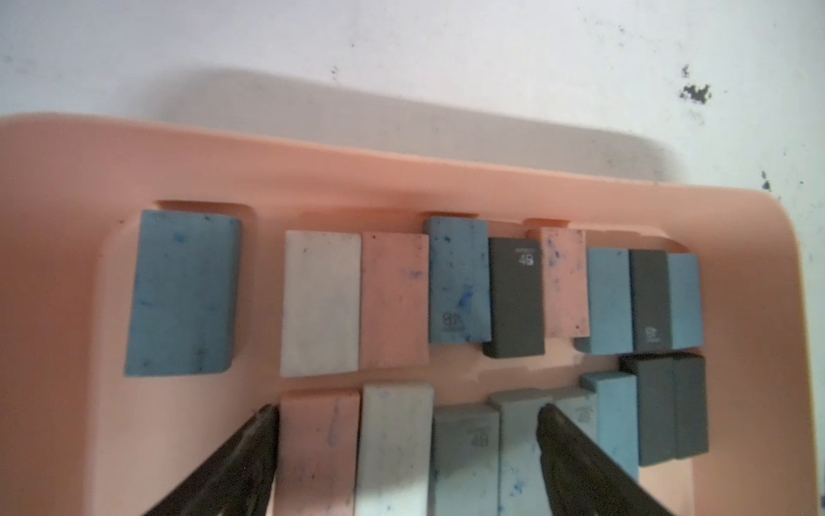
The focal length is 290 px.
### What's the distance from my viewpoint to the erasers near <321, 304>? Roughly is fine. Answer in a sentence.
In camera coordinates, the erasers near <321, 304> have a depth of 96 mm.

### In the image from the wrist camera, what shift lines the gripper up on the erasers near <321, 304>? Roughly is fine. Answer in a sentence.
Before approaching the erasers near <321, 304>, the arm must first move 30 mm to the left and 31 mm up.

